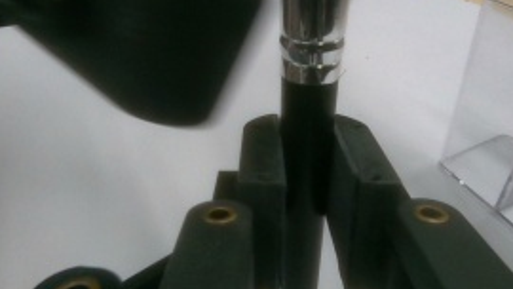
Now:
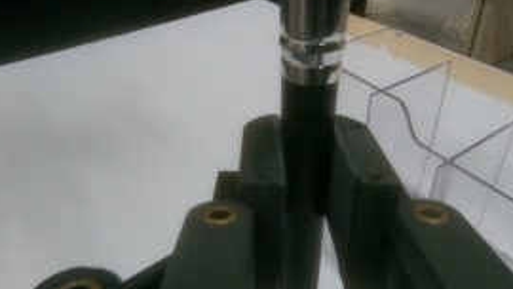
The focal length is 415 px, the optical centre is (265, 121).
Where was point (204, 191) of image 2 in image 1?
hidden
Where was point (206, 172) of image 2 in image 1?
hidden
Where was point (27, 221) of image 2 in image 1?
[126, 166]
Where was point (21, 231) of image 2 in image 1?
[121, 175]
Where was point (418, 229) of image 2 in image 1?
on the gripper
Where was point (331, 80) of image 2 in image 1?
on the gripper
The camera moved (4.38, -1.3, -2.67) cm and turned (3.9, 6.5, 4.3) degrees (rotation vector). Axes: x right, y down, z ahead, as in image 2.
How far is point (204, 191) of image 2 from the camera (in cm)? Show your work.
Match in image 1: hidden, so can't triangulate
Depth ≈ 28.2 cm
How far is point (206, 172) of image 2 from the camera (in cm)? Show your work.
Match in image 1: hidden, so can't triangulate
Depth ≈ 29.9 cm
